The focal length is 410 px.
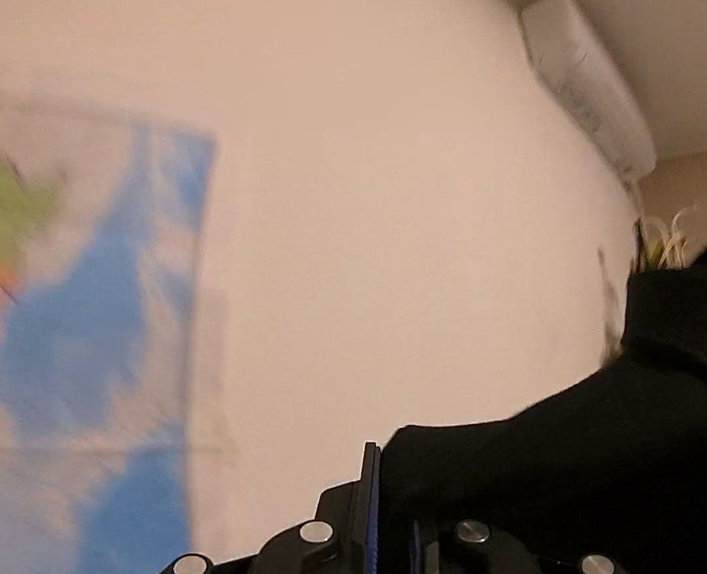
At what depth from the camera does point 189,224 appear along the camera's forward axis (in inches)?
12.36

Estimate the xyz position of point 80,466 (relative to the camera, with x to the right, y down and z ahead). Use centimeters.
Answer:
(-21.2, 12.4, 23.5)

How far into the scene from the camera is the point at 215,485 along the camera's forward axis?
10.79 inches

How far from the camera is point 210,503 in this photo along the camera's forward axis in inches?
10.50

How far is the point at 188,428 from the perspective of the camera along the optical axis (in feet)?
0.913

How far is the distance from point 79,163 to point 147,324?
16.2 cm

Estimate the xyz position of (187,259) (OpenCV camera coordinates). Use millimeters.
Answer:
(-132, -25, 307)

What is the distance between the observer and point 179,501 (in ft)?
0.844

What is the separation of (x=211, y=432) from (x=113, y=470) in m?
0.087

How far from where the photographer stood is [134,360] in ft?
0.896

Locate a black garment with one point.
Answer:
(685, 426)

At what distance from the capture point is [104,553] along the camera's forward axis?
0.726 feet

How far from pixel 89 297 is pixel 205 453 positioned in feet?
0.496

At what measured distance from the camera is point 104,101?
0.996 ft

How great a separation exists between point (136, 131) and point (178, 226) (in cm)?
10.7
